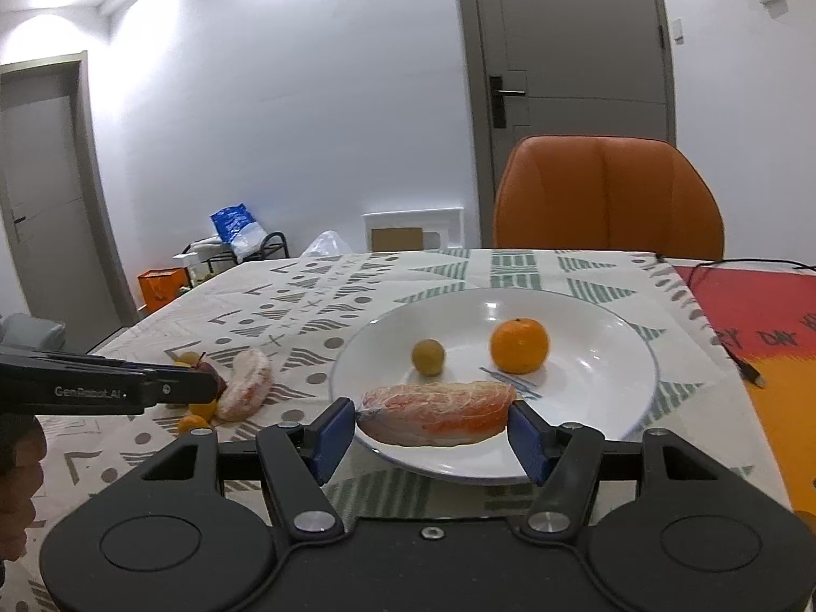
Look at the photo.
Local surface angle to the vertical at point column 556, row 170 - 29°
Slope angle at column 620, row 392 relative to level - 45°
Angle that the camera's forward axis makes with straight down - 65°
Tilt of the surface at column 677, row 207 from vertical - 19°
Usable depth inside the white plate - 1.3 inches
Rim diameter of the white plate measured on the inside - 7.6 inches
